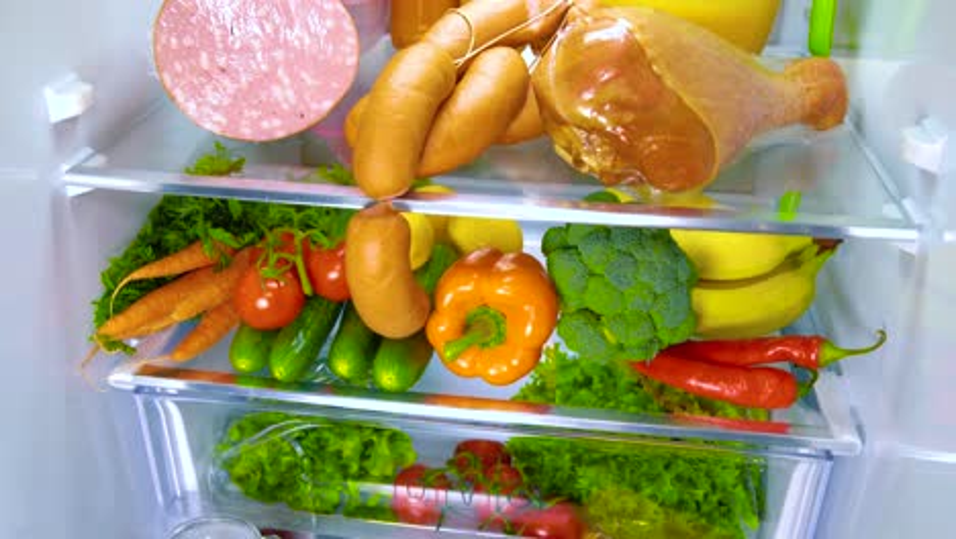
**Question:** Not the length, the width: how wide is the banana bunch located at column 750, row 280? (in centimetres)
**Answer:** Just about 8.5 cm.

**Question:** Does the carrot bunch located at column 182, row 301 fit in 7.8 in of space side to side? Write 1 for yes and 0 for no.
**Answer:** 1

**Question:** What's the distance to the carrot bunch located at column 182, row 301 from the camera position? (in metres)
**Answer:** The depth is 1.263 m.

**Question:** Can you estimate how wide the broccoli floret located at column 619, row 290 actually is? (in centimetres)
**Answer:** Around 13.9 cm, I'd say.

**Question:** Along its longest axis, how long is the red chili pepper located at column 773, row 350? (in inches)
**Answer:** About 7.1 in.

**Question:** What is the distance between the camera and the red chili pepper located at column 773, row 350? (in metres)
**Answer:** Somewhere near 1.224 m.

